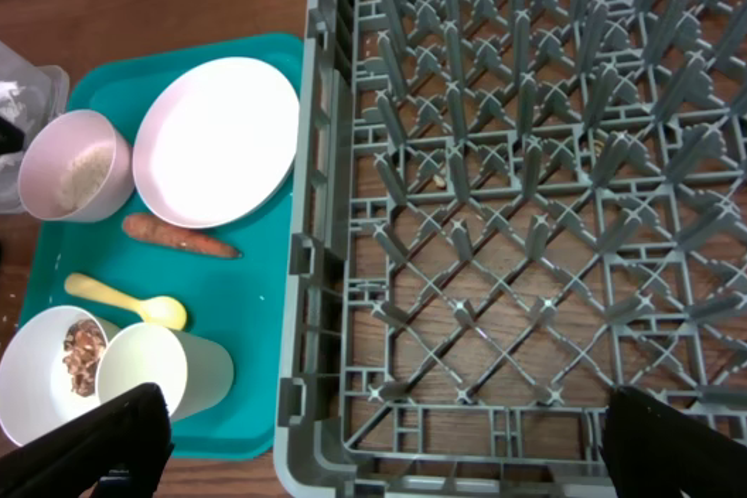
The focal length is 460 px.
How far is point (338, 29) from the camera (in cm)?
40.8
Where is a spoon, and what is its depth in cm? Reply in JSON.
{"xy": [160, 311], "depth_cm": 42.1}
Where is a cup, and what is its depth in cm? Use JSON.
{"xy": [157, 355], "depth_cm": 33.4}
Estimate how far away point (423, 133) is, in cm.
41.2
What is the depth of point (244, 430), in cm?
38.6
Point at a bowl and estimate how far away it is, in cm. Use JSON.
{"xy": [67, 160], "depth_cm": 49.0}
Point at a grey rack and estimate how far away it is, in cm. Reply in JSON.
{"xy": [566, 229], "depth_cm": 36.4}
